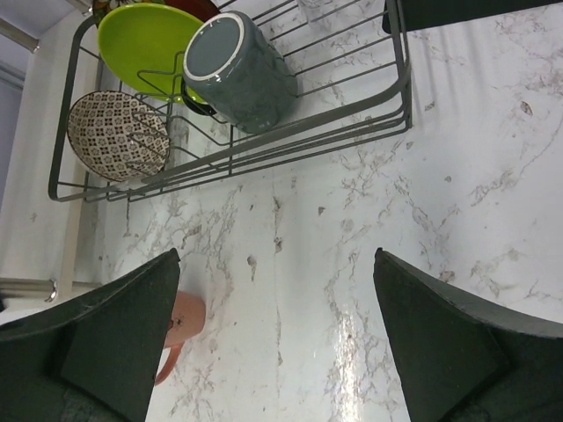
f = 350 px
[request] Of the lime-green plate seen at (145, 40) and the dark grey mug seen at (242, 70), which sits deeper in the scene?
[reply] It's the lime-green plate.
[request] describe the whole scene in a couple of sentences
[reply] A wire dish rack sits on a white marble-look surface, holding a green dish, a grey mug and a patterned bowl. A pinkish-orange mug is partly hidden behind the left gripper finger. The two dark gripper fingers reach in from the bottom of the view.
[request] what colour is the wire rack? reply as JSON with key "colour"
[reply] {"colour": "dark grey"}
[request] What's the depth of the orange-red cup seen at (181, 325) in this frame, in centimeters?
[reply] It's roughly 34.7cm from the lens.
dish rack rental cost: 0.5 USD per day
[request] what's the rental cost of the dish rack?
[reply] 0.5 USD per day
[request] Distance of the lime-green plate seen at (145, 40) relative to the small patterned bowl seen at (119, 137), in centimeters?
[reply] That's roughly 13.6cm.
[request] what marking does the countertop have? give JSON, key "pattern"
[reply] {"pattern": "marble-like with grey flecks"}
